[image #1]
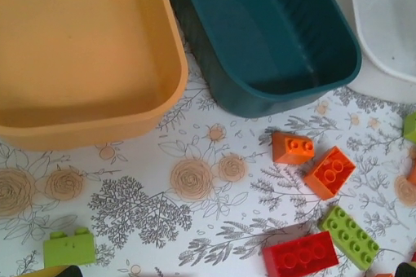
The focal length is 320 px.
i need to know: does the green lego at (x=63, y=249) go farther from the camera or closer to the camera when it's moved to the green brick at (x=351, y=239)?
farther
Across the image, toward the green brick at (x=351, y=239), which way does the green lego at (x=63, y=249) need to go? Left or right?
right
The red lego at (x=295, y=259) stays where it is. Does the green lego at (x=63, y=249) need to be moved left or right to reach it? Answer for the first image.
right
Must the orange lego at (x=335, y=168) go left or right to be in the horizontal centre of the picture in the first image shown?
left
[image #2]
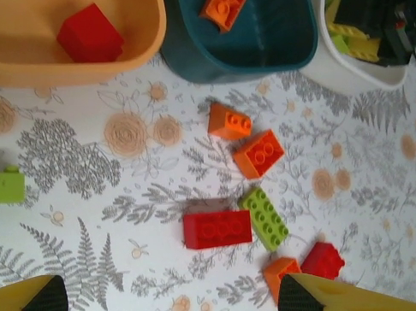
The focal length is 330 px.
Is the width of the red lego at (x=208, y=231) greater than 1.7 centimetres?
Yes.
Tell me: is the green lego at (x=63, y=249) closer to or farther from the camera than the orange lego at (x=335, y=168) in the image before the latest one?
closer
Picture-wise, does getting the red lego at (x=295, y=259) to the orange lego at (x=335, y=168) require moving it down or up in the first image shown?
up
